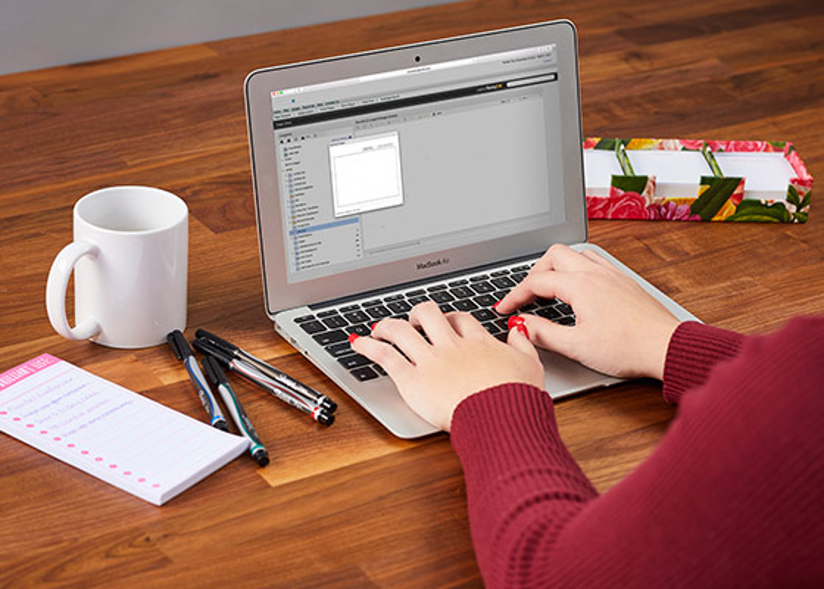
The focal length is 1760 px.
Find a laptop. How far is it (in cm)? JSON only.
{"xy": [418, 193], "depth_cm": 141.3}
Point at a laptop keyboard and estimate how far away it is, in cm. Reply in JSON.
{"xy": [403, 302], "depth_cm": 141.0}
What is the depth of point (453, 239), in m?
1.44
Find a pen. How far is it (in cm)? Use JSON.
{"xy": [268, 370], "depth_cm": 133.6}
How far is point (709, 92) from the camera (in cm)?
189.4
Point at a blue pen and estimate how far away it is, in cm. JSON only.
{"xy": [236, 410], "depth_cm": 129.2}
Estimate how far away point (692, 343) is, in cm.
131.1
